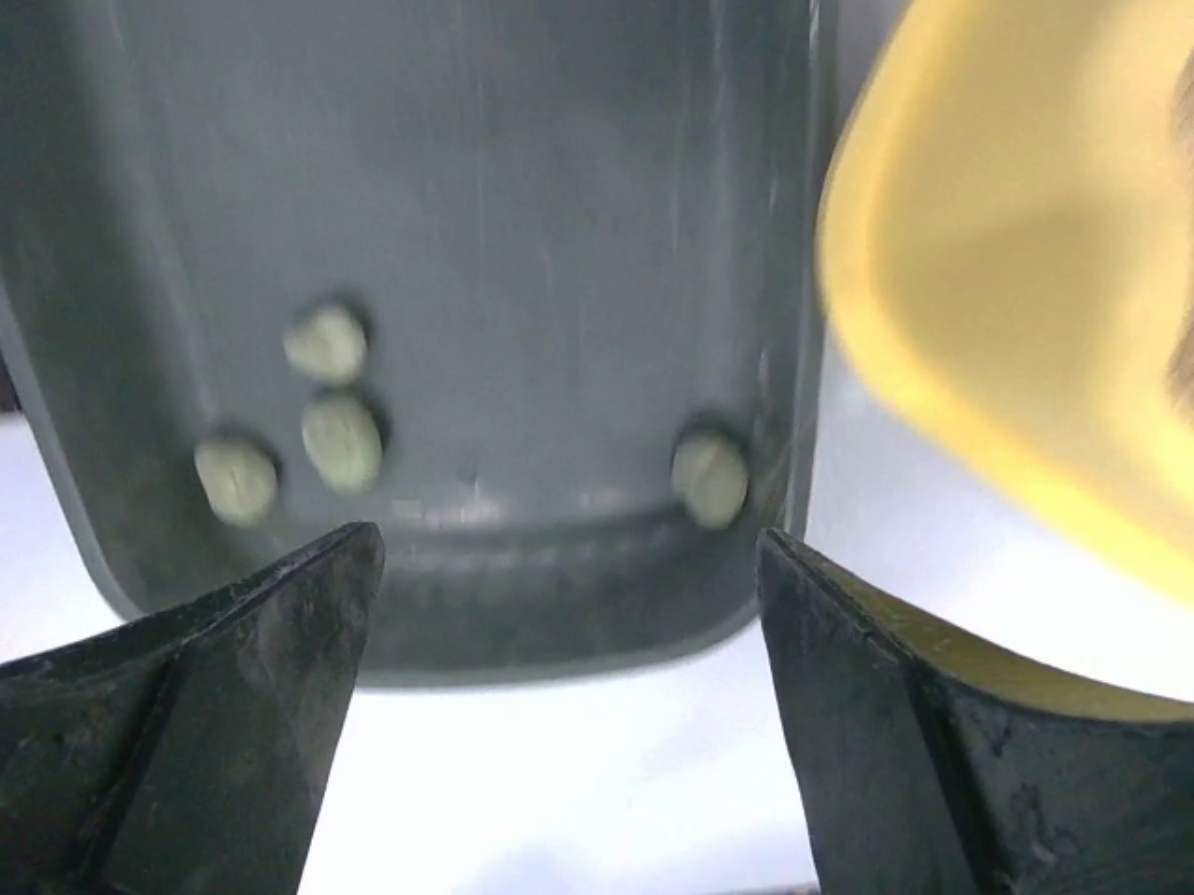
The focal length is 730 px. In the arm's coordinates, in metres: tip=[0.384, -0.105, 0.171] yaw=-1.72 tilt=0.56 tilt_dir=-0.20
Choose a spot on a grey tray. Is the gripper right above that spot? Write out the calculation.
Grey tray: at (556, 194)
Where the gripper would land: (593, 379)
Error right in the image ≈ -0.013 m
Error up in the image ≈ 0.072 m
Image right, in the arm's axes = (cos(yaw), sin(yaw)) = (cos(-1.72), sin(-1.72)) = (-0.149, -0.989)
Image up, in the arm's axes = (-sin(yaw), cos(yaw)) = (0.989, -0.149)
Move = error right × image right + error up × image up = -0.013 × (-0.149, -0.989) + 0.072 × (0.989, -0.149) = (0.073, 0.002) m
Target = tip + move = (0.384, -0.105) + (0.073, 0.002) = (0.457, -0.103) m
Length of the move = √(0.073² + 0.002²) = 0.073 m
Lined up (within 0.02 m)? 0.073 ≥ 0.02, so no
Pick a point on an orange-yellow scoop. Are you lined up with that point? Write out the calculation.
Orange-yellow scoop: at (1051, 336)
Where the gripper would land: (593, 379)
Error right in the image ≈ 0.124 m
Error up in the image ≈ 0.032 m
Image right, in the arm's axes = (cos(yaw), sin(yaw)) = (cos(-1.72), sin(-1.72)) = (-0.149, -0.989)
Image up, in the arm's axes = (-sin(yaw), cos(yaw)) = (0.989, -0.149)
Move = error right × image right + error up × image up = 0.124 × (-0.149, -0.989) + 0.032 × (0.989, -0.149) = (0.013, -0.127) m
Target = tip + move = (0.384, -0.105) + (0.013, -0.127) = (0.397, -0.232) m
Length of the move = √(0.013² + (-0.127)²) = 0.128 m
Lined up (within 0.02 m)? 0.128 ≥ 0.02, so no
